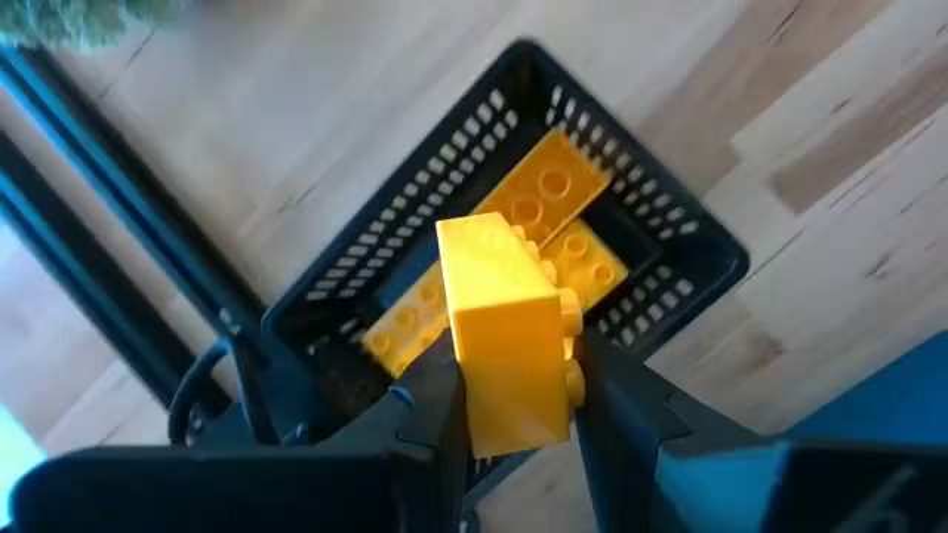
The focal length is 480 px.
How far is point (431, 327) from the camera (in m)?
0.21
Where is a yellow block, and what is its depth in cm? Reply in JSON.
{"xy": [514, 316], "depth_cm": 8.4}
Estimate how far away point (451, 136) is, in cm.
18.0
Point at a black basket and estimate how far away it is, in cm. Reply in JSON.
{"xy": [683, 256], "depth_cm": 19.1}
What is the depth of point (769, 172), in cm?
20.5
